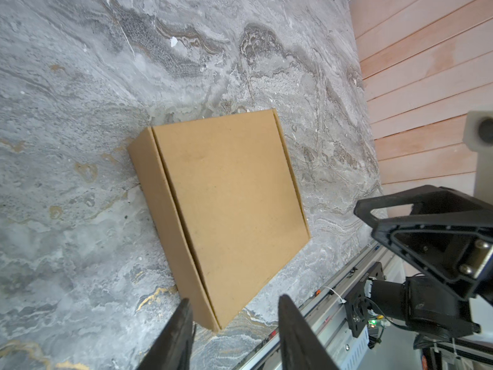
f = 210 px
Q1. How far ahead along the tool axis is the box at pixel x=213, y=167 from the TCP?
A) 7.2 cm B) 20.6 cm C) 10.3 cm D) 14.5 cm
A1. C

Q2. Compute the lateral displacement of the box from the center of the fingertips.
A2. 1.6 cm to the left

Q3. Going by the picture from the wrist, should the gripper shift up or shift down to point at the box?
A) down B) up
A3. B

